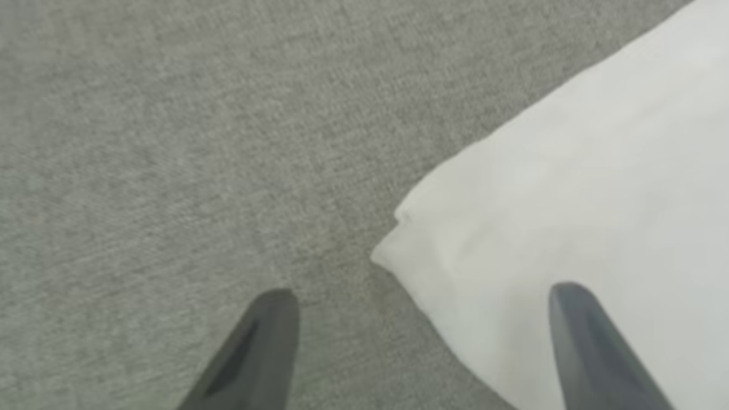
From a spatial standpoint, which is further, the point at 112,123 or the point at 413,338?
the point at 112,123

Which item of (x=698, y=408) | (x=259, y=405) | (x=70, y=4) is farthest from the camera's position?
(x=70, y=4)

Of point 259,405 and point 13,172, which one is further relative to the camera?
point 13,172

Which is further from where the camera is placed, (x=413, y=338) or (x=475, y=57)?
(x=475, y=57)

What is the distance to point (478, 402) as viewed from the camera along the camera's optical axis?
0.414 ft

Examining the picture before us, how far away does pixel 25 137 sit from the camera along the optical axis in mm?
154

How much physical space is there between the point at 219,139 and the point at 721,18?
126 millimetres

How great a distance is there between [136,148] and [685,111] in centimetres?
12.7

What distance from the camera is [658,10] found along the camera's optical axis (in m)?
0.158

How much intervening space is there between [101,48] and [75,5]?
0.015m

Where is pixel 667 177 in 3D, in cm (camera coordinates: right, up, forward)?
(6.9, 0.7, 13.9)

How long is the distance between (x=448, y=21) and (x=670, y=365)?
0.097 metres

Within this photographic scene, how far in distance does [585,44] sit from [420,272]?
0.072 m

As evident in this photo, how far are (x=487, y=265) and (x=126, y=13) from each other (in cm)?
10.7

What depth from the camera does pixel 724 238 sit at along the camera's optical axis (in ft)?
0.436

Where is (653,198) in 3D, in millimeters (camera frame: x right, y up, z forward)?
(65, 2, 138)

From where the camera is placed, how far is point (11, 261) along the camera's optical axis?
14.3 centimetres

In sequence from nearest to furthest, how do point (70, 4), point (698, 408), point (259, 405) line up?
point (259, 405), point (698, 408), point (70, 4)

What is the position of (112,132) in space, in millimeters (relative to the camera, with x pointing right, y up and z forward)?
(-56, 16, 153)

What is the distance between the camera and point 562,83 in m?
0.148

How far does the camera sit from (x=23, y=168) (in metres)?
0.151

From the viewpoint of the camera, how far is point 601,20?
15.8 centimetres

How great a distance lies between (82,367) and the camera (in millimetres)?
133
